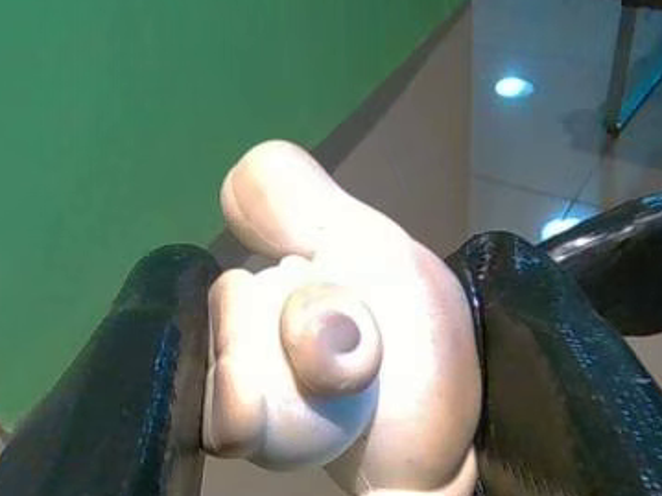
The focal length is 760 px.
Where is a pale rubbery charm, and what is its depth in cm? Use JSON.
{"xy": [343, 347], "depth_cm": 8.0}
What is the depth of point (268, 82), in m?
0.50
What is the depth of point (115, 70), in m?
0.39
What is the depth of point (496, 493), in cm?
8.2
